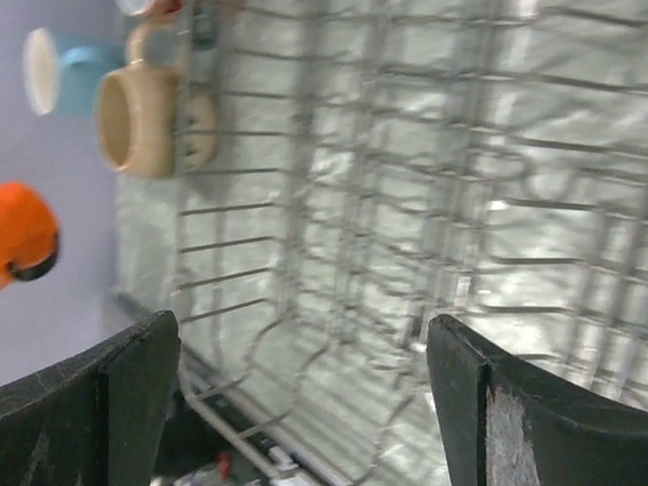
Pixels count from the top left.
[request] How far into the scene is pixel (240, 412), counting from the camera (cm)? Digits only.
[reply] 52.9
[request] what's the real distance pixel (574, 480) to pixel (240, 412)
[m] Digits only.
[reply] 0.500
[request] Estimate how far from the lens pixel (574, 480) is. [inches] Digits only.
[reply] 2.6
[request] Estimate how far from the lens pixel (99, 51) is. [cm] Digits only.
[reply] 49.4
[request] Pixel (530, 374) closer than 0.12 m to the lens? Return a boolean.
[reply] True
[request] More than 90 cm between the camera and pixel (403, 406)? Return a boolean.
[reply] False
